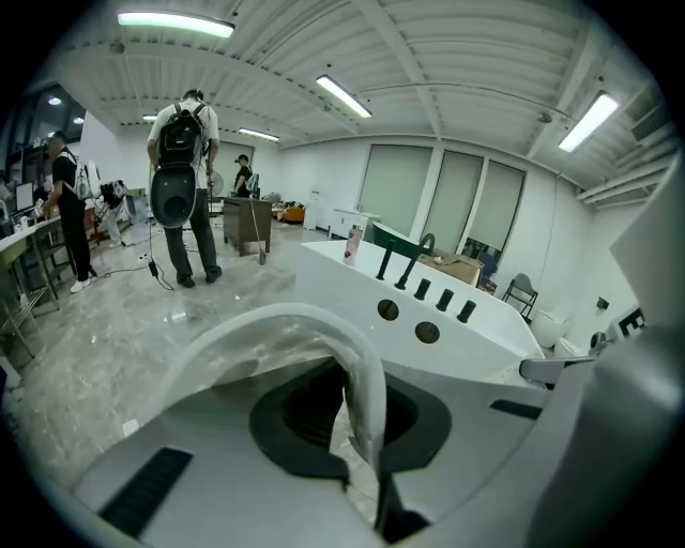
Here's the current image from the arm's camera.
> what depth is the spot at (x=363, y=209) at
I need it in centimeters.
approx. 400.0 centimeters
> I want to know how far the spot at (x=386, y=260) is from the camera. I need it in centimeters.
approx. 72.5 centimeters
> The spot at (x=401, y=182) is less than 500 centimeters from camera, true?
yes
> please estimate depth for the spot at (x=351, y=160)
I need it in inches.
approx. 149.5 inches
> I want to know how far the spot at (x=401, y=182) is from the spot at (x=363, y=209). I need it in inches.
approx. 45.8 inches
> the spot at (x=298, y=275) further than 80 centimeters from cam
yes
